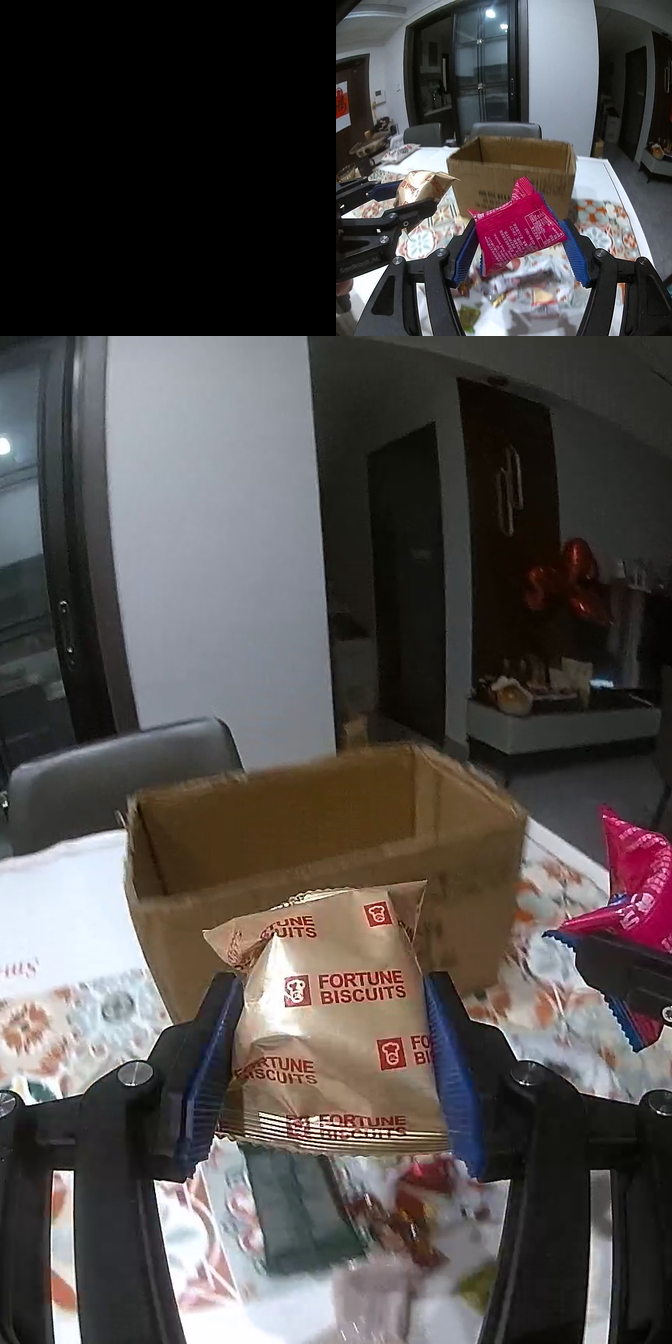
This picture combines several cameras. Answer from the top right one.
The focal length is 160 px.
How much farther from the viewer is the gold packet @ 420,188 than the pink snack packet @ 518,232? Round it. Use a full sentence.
From the camera, the gold packet @ 420,188 is more distant than the pink snack packet @ 518,232 by 4cm.
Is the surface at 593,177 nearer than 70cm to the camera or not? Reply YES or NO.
YES
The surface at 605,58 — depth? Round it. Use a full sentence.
The z-distance from the camera to the surface at 605,58 is 260cm.
